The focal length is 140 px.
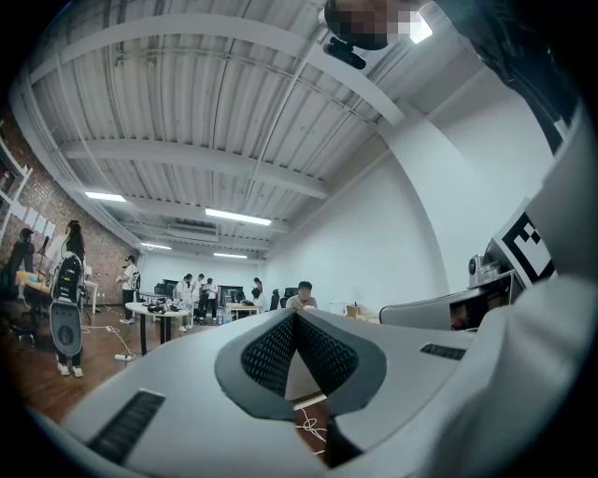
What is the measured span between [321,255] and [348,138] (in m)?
2.067

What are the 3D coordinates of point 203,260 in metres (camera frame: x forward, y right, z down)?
(4.550, -3.372, 0.881)

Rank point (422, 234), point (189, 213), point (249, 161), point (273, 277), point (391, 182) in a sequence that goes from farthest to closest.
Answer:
point (273, 277) → point (189, 213) → point (249, 161) → point (391, 182) → point (422, 234)

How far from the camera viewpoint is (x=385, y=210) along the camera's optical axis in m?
1.644

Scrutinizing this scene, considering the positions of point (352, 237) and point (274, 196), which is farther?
point (274, 196)

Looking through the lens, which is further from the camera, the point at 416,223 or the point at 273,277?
the point at 273,277

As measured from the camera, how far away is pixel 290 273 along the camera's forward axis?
3754 mm

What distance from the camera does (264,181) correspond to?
83.49 inches

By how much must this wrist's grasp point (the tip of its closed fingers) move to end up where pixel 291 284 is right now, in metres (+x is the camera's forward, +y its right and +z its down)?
(3.494, -0.143, 1.204)

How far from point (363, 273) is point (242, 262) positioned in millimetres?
4469

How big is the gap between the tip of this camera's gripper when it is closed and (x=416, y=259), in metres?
1.709

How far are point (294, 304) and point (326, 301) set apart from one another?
694 mm

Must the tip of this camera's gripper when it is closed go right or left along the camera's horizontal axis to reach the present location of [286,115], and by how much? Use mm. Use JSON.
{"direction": "left", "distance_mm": 132}

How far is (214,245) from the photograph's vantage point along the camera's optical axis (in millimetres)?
4767

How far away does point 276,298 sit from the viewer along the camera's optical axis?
4065 millimetres

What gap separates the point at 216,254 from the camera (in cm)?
460.2

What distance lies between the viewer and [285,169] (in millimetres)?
2253

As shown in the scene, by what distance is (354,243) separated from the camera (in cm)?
205.5

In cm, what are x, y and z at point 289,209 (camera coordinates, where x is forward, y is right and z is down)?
(355.0, -17.8, -69.6)

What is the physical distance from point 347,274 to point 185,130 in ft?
10.535

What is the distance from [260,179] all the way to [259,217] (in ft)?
2.513

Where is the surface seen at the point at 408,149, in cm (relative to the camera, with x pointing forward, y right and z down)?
(111.8, 119.5, -92.6)

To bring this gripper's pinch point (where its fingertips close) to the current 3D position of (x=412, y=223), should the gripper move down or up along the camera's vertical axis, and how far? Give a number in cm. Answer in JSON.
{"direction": "up", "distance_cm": 20.1}

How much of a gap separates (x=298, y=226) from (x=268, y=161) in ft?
5.922

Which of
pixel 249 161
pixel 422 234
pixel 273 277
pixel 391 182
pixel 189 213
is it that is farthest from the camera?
pixel 273 277

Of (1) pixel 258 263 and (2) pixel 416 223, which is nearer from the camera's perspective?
(2) pixel 416 223

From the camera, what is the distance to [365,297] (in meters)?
1.707
